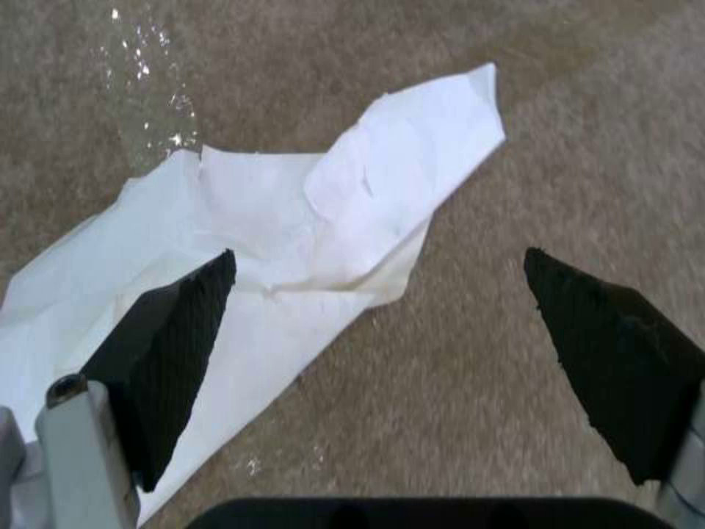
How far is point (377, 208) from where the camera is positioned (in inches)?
8.24

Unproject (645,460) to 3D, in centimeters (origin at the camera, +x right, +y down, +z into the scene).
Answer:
(6.2, 3.1, 7.6)

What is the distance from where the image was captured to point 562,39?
0.27m

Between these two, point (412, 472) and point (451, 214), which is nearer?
point (412, 472)

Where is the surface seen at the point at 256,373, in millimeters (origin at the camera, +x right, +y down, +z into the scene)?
(-49, 41, 178)

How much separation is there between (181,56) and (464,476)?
0.24 metres

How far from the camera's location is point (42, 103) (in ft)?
0.65

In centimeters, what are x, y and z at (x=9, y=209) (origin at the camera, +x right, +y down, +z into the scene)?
(-17.6, -2.1, 18.1)

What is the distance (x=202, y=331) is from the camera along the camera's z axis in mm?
100

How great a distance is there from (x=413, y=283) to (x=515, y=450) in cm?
8.7

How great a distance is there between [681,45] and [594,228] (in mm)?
161

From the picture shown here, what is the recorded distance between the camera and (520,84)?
0.837 feet

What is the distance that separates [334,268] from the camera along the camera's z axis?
19.8 cm

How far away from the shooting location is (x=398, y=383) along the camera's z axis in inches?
7.61

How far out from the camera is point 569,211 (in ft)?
0.78

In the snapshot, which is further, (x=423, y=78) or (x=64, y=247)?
(x=423, y=78)

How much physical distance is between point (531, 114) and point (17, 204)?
31.0 cm

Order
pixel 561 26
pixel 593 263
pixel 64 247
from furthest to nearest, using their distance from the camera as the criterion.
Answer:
pixel 561 26, pixel 593 263, pixel 64 247

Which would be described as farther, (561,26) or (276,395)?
(561,26)

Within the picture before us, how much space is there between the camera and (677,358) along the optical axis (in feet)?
0.23

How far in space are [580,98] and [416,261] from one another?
0.542ft

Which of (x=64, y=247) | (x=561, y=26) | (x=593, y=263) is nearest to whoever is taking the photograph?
(x=64, y=247)

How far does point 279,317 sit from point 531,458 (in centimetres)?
14.7
